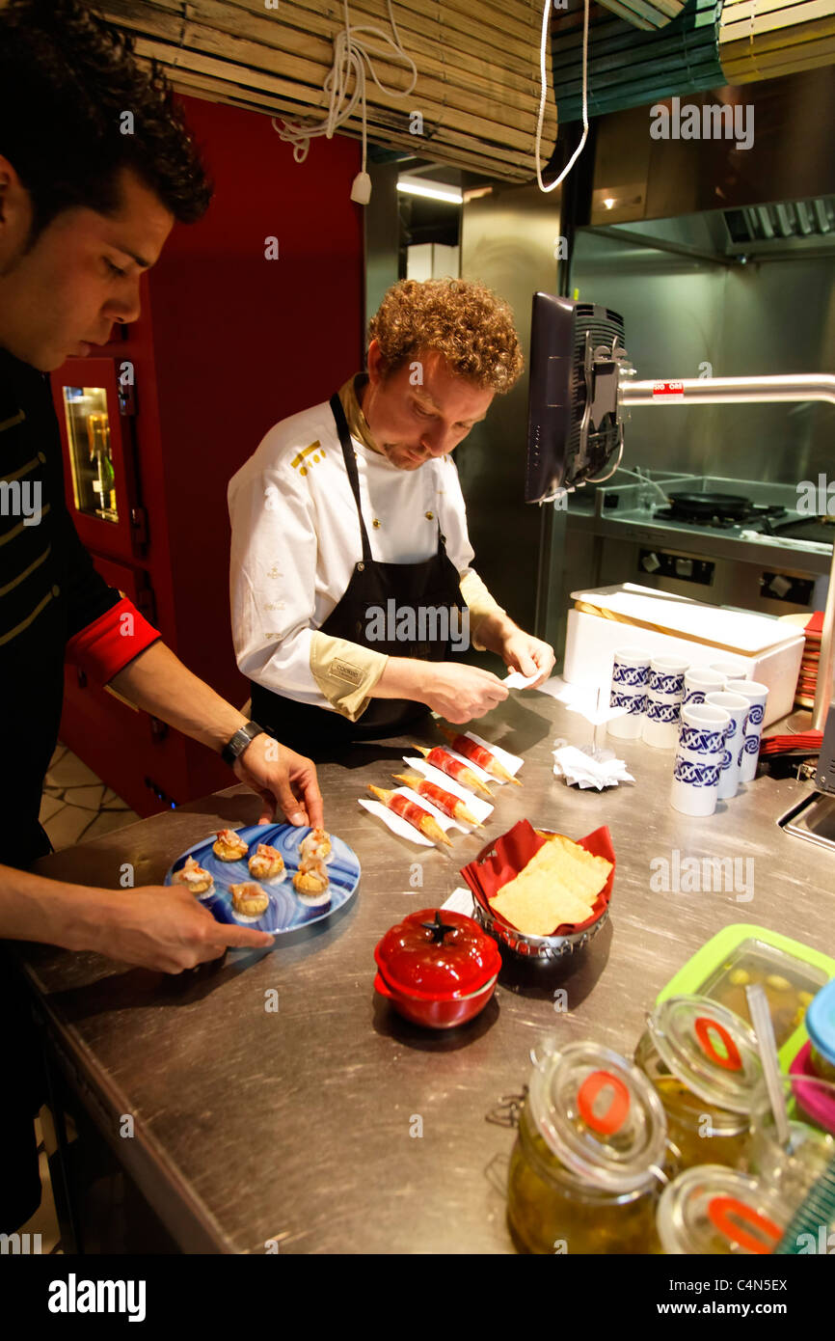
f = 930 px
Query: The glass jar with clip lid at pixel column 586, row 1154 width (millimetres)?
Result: That'd be about 110 mm.
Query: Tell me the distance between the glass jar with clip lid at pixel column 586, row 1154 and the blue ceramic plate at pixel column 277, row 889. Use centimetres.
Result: Around 49.2 cm, point to point.
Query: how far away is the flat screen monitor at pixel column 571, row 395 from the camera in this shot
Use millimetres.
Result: 1277 mm from the camera.
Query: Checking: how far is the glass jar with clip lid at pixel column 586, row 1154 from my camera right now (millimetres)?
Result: Roughly 656 mm.
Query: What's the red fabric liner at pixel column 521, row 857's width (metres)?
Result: Just about 0.177 m.
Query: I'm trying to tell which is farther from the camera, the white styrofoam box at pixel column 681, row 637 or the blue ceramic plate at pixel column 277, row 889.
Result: Probably the white styrofoam box.
